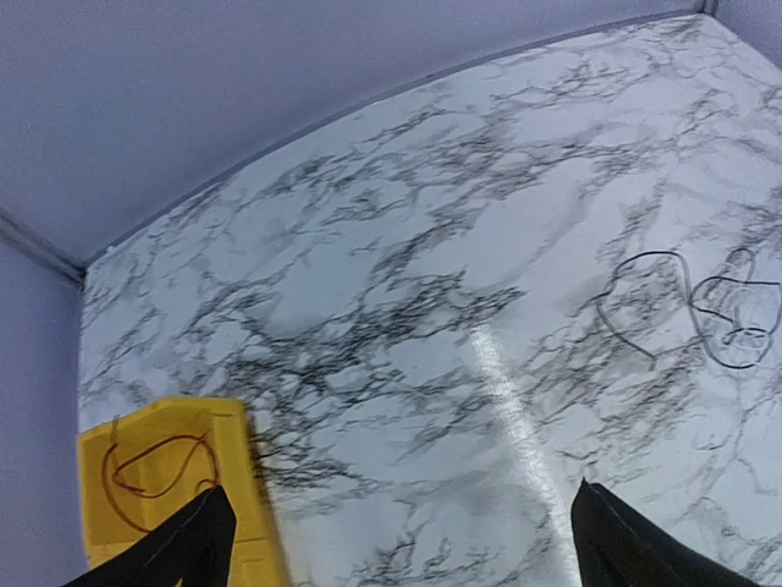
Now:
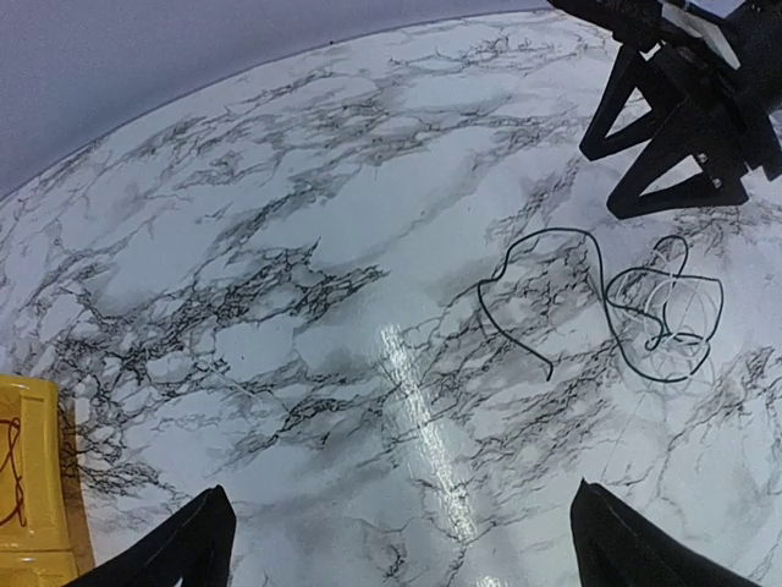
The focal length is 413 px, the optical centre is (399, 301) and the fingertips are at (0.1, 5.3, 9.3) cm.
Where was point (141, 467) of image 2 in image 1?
[329, 463]
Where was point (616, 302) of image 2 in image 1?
[699, 306]
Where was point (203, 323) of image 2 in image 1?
[375, 341]
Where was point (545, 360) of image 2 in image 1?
[649, 355]
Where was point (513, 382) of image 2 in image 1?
[626, 373]
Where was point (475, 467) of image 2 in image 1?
[601, 439]
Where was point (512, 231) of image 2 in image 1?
[616, 252]
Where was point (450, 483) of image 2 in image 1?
[583, 453]
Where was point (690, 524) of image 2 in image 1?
[760, 480]
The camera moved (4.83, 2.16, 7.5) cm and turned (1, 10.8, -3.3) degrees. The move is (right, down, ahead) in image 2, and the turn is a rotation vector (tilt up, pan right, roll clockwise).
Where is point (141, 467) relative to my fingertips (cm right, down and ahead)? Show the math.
Same point in image 1: (329, 463)
Lens distortion: too large to triangulate
Estimated depth ≈ 22.2 cm
Right of the camera ≈ -17.1 cm
Down from the camera ≈ 11.0 cm
From the fingertips = (right, down, depth) - fingertips = (-17.1, 11.0, 22.2) - (0.1, 5.3, 9.3) = (-17.2, 5.7, 12.9) cm
If I closed now, would that point be between the fingertips? no
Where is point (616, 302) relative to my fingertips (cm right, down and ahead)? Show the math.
Same point in image 1: (699, 306)
Lens distortion: too large to triangulate
Estimated depth ≈ 25.4 cm
Right of the camera ≈ 14.8 cm
Down from the camera ≈ 0.1 cm
From the fingertips = (right, down, depth) - fingertips = (14.8, 0.1, 25.4) - (0.1, 5.3, 9.3) = (14.7, -5.2, 16.1) cm
If I closed now, would that point be between the fingertips? no
